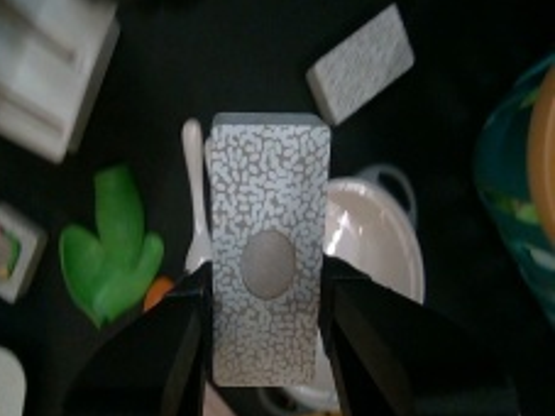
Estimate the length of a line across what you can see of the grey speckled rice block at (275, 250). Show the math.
Actual size: about 3.4 cm
Edges: (213, 249), (320, 252)
Apparent size = sqrt((320 - 213)^2 + (252 - 249)^2) = 107 px
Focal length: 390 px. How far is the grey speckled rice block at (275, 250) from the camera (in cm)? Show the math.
Depth = focal length * actual size / apparent size = 390 * 3.4 / 107 = 12.4 cm
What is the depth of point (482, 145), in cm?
29.3
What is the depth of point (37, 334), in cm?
29.3
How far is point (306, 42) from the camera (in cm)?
29.1
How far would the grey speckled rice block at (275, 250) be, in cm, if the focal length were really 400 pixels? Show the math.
Depth = focal length * actual size / apparent size = 400 * 3.4 / 107 = 12.7 cm
